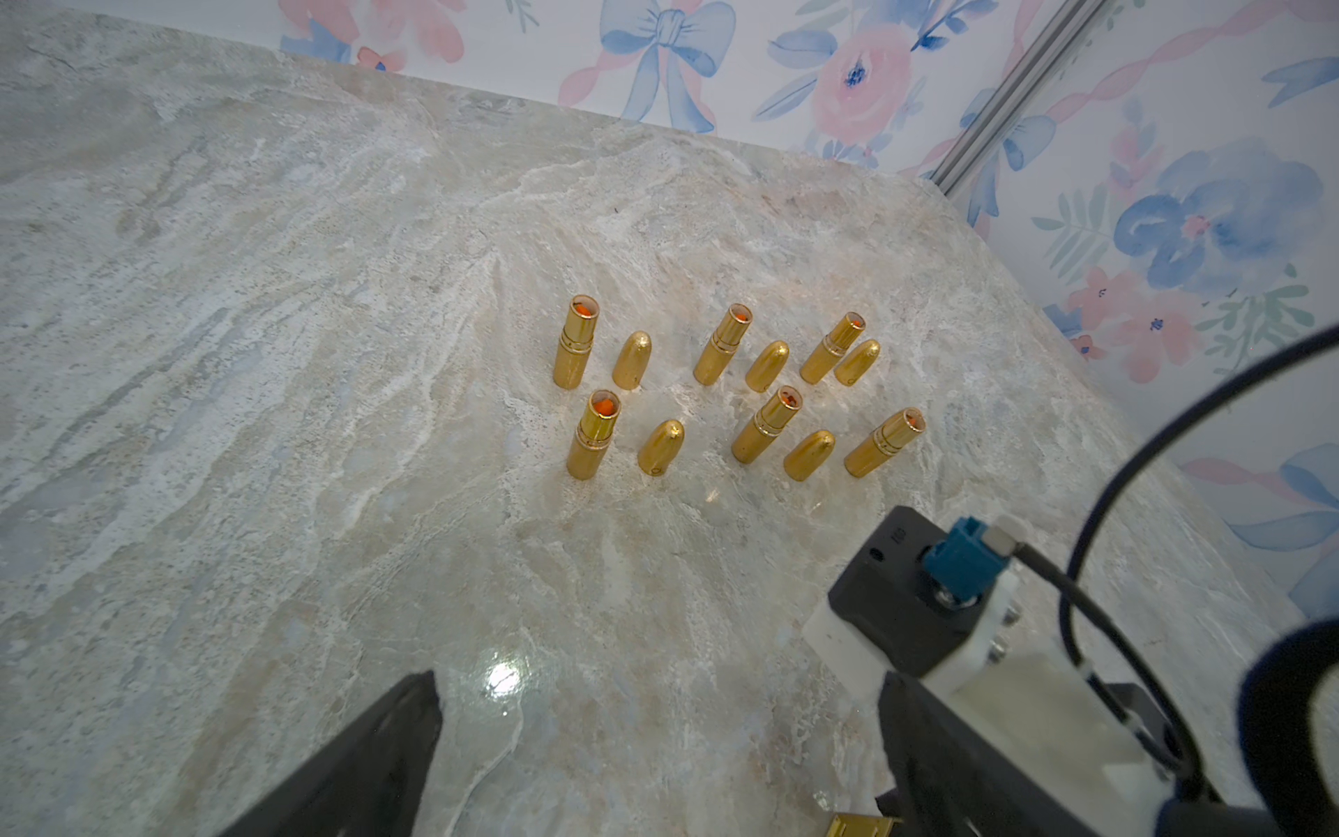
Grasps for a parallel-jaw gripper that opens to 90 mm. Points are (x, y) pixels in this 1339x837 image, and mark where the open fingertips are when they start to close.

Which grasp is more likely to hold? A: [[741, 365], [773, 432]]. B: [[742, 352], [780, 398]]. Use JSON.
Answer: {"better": "B", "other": "blocked"}

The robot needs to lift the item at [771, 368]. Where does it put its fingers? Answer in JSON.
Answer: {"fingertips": [[746, 343], [776, 406]]}

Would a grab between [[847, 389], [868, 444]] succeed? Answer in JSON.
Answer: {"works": false, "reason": "finger_hits_object"}

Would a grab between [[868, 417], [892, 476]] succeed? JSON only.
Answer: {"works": true}

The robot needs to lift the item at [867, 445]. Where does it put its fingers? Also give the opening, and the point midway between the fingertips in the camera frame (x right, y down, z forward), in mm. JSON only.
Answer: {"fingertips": [[860, 421], [901, 470]], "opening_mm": 41, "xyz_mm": [153, 14, 325]}

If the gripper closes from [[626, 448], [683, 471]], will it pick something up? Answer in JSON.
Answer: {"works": true}

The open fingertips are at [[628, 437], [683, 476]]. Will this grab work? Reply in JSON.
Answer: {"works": true}

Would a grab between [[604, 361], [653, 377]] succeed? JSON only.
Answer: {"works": true}

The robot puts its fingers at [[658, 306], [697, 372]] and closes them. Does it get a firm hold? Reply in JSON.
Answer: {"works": false, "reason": "misses"}

